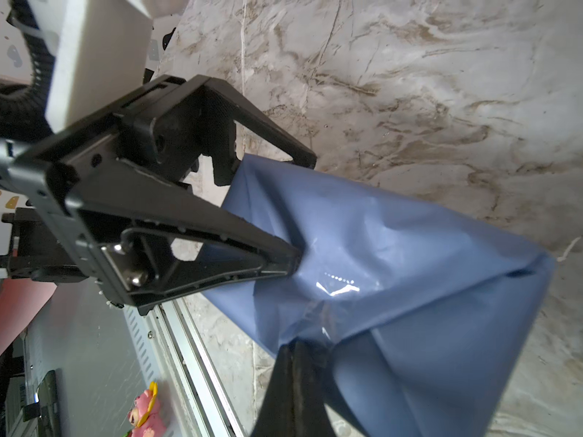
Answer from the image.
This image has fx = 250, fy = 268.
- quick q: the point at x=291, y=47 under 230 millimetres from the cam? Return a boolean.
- False
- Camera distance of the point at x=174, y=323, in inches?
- 13.5 inches.
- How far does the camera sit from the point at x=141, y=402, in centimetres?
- 30.9 centimetres.
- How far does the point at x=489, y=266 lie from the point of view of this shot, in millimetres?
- 70 millimetres.
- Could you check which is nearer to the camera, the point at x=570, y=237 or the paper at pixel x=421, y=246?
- The paper at pixel x=421, y=246.
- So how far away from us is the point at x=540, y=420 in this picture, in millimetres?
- 149 millimetres.
